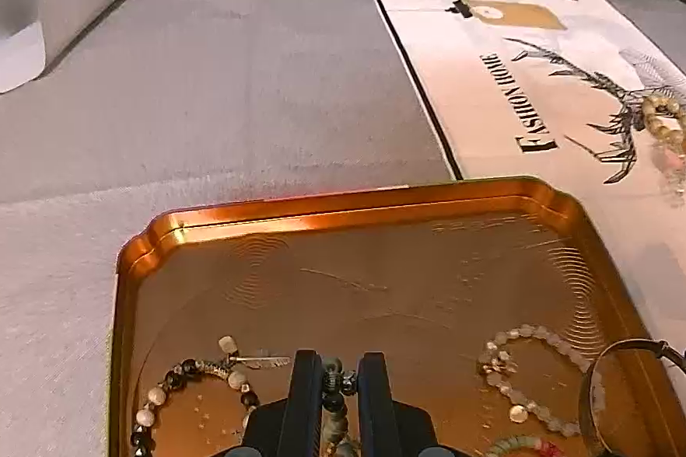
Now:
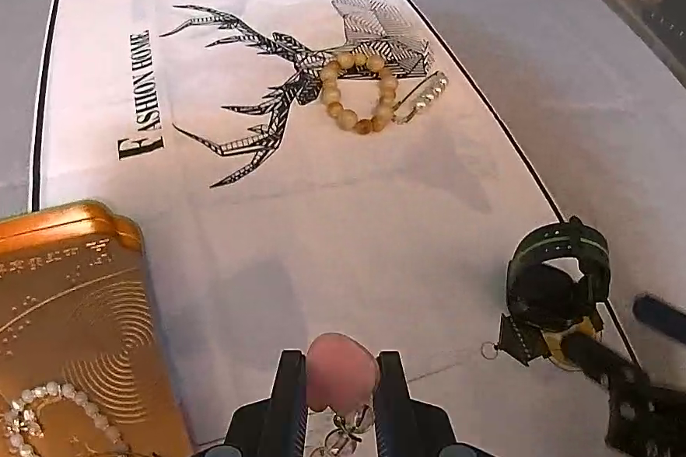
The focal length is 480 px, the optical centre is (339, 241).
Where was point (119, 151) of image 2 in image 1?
[520, 146]
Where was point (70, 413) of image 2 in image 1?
[537, 353]
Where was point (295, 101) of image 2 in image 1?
[632, 127]
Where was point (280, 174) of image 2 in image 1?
[642, 180]
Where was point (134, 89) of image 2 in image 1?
[509, 100]
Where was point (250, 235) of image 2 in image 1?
[642, 222]
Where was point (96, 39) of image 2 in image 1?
[448, 54]
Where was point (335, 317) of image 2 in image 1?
out of view
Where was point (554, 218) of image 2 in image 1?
out of view
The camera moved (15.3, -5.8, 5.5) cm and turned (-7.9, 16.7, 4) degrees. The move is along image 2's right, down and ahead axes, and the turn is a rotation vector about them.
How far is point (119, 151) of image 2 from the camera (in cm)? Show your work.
Match in image 1: (520, 146)
Lens distortion: too large to triangulate
Depth ≈ 25.5 cm
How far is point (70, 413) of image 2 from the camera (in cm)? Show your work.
Match in image 1: (537, 353)
Lens distortion: too large to triangulate
Depth ≈ 17.9 cm
